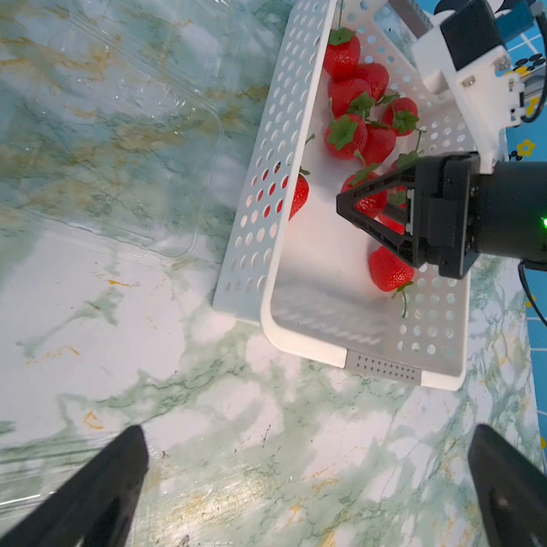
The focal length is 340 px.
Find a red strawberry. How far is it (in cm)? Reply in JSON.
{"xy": [347, 130], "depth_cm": 29.4}
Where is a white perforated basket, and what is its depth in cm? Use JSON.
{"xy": [297, 285], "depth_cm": 28.7}
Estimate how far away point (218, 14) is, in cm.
26.4
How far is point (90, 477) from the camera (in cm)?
7.3
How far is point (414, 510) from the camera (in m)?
0.36
